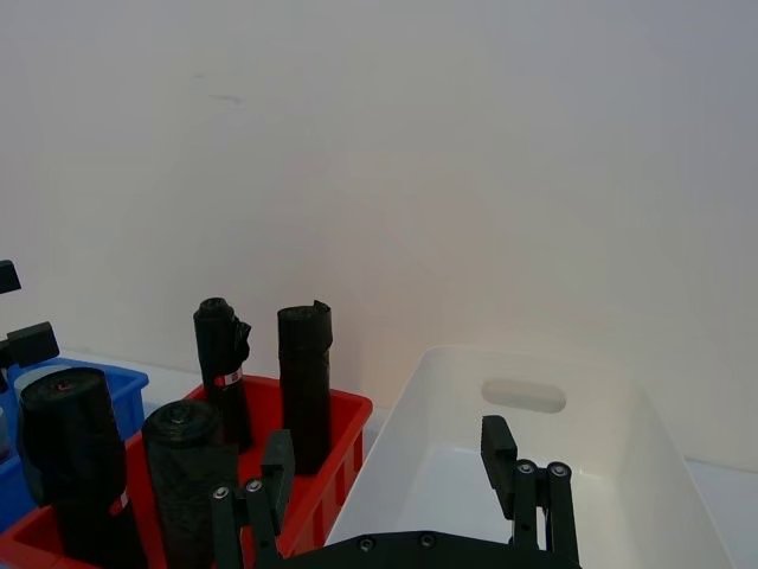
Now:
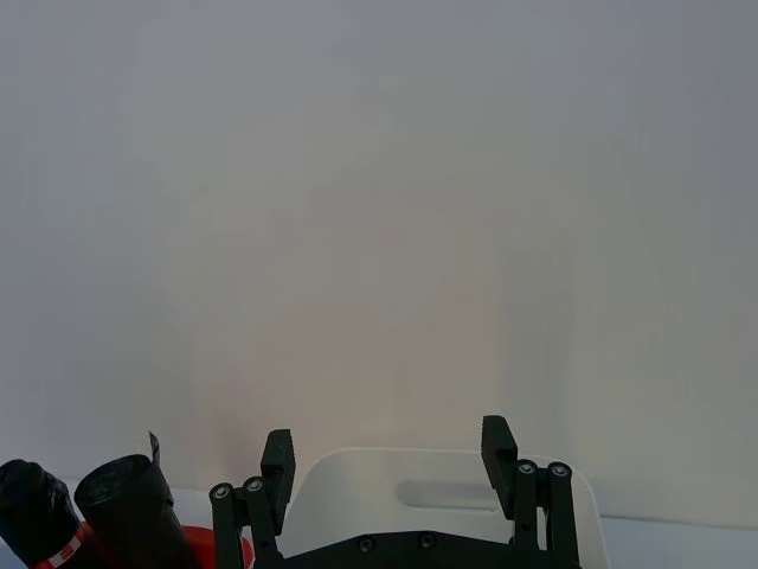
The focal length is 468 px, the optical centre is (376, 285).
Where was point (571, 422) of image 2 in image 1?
[622, 358]
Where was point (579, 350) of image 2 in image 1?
[639, 295]
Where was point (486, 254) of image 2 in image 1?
[586, 210]
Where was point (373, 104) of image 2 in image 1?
[533, 93]
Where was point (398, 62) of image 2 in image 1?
[558, 68]
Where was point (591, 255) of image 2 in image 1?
[661, 220]
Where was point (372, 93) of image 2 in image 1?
[535, 85]
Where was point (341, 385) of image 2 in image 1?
[447, 306]
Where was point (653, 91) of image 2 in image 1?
[721, 110]
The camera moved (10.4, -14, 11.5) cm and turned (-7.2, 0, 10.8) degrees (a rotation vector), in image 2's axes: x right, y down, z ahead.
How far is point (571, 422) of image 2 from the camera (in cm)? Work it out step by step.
In image 1: (622, 358)
Lens distortion: small
With the camera's turn undone = (622, 358) rotated by (7.2, 0, -10.8) degrees = (624, 252)
Shift in y = 252 − 422 = -170 px
Pixels from centre = 252 − 285 = -33 px
Depth = (focal length × move down − pixels from centre × move ahead) / shift = (468 × (-14) − (-33) × 11.5) / (-170) = (-6552 − (-379.5)) / (-170) = -6172.5 / (-170) = 36.3 cm
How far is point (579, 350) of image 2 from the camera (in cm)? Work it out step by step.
In image 1: (639, 295)
Lens distortion: small
With the camera's turn undone = (639, 295) rotated by (7.2, 0, -10.8) degrees = (634, 186)
Shift in y = 186 − 350 = -164 px
Pixels from centre = 186 − 285 = -99 px
Depth = (focal length × move down − pixels from centre × move ahead) / shift = (468 × (-14) − (-99) × 11.5) / (-164) = (-6552 − (-1138.5)) / (-164) = -5413.5 / (-164) = 33.0 cm
